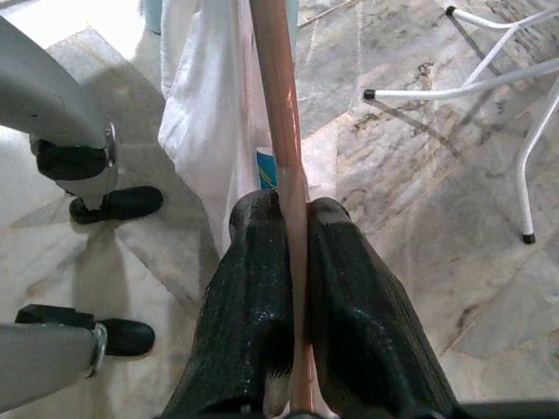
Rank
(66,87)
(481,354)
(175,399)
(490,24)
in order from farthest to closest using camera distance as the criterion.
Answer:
(490,24) → (481,354) → (66,87) → (175,399)

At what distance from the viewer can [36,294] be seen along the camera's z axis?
2.293ft

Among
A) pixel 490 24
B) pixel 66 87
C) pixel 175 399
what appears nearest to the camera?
pixel 175 399

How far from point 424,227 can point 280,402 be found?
927 millimetres

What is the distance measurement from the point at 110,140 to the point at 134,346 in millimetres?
408

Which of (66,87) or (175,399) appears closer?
(175,399)

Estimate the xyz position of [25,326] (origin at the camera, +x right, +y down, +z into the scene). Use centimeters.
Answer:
(-23.5, 11.2, 33.1)

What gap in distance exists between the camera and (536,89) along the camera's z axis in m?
1.13

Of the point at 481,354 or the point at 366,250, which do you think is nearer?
the point at 366,250

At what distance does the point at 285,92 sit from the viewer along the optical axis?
7.3cm

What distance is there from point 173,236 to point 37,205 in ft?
0.96

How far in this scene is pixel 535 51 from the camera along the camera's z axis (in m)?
1.19

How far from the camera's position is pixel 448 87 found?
1074 millimetres

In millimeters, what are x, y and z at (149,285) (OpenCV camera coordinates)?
(-268, 167, 738)

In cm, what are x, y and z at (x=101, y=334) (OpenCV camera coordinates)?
(-22.6, 16.6, 45.4)

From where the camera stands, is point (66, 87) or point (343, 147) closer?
point (66, 87)

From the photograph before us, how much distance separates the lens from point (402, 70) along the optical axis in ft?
3.50

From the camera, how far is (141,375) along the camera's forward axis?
68.6cm

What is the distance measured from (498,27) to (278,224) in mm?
1268

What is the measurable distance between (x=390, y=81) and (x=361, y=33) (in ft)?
0.61

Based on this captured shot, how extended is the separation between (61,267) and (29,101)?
0.49 metres

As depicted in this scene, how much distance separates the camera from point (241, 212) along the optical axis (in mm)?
79

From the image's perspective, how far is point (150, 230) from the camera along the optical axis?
2.543 ft
